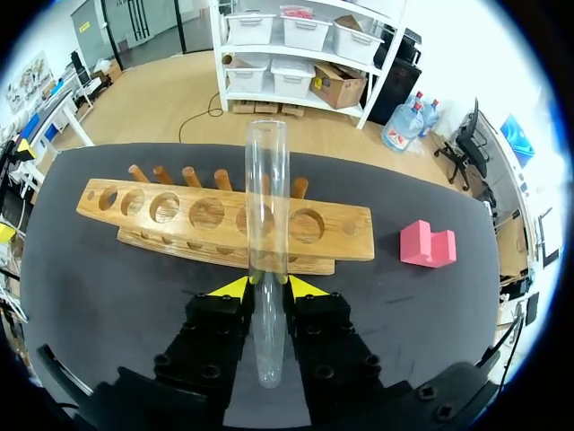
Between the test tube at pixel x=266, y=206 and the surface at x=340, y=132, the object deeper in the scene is the surface at x=340, y=132.
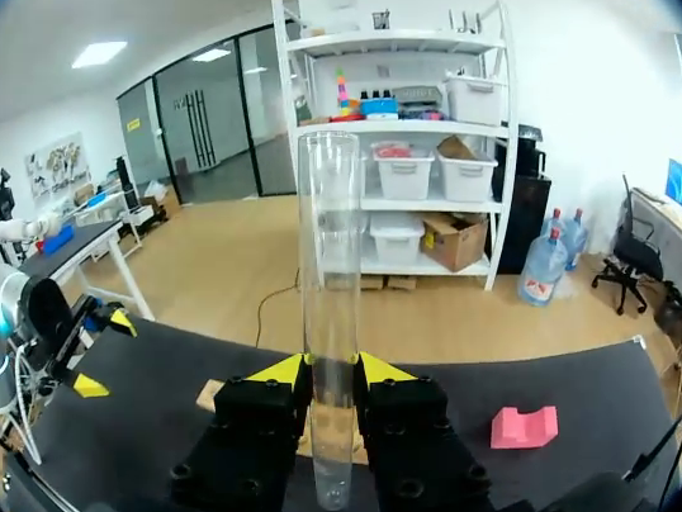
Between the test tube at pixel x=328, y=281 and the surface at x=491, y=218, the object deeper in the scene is the surface at x=491, y=218.
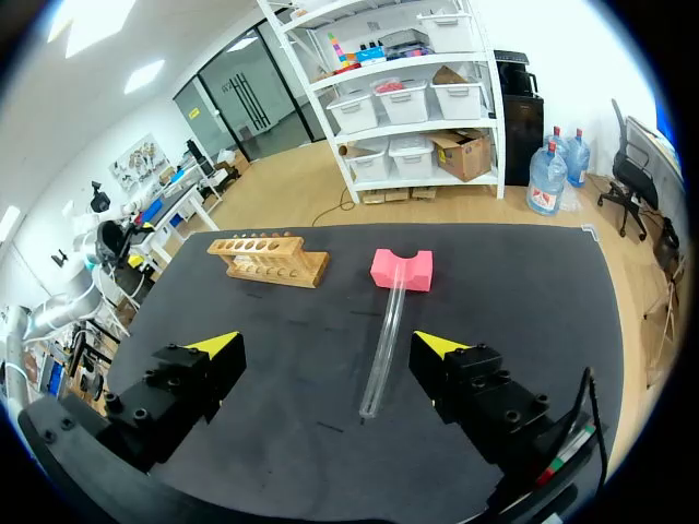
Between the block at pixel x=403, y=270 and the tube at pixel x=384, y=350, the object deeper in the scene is the block.
